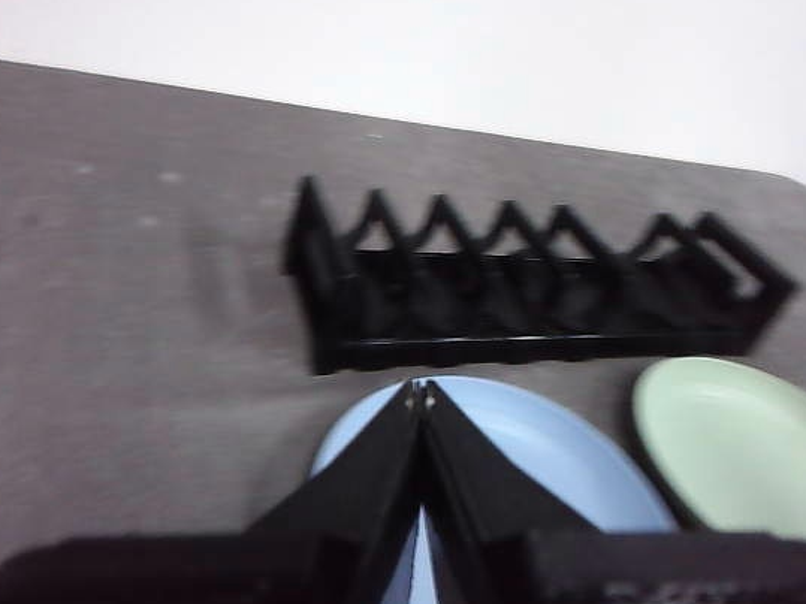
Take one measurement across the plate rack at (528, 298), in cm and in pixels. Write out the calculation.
True size ≈ 40.6 cm
Opposite edges: (287, 273), (775, 317)
Size in pixels = √((775 − 287)² + (317 − 273)²) = 490 px
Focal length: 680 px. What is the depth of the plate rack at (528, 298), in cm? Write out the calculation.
Depth = focal length × true size ÷ size in pixels = 680 × 40.6 ÷ 490 = 56.3 cm
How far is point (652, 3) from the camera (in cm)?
83.2
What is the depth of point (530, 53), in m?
0.82
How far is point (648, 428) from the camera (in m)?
0.46
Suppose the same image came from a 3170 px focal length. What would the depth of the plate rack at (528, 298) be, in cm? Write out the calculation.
Depth = focal length × true size ÷ size in pixels = 3170 × 40.6 ÷ 490 = 262.7 cm
